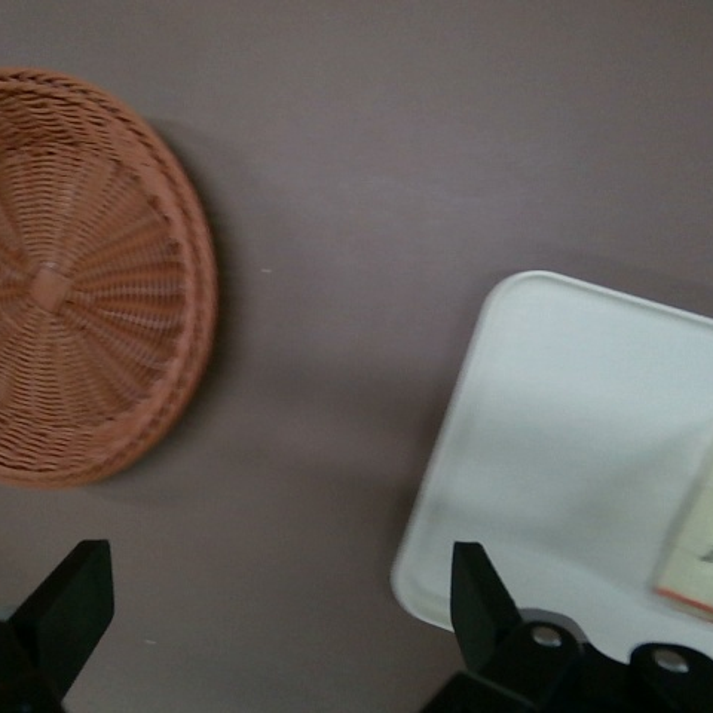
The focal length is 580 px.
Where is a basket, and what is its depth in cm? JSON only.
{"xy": [33, 251], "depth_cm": 44.4}
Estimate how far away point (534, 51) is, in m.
0.37
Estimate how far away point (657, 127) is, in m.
0.36
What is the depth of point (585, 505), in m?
0.40
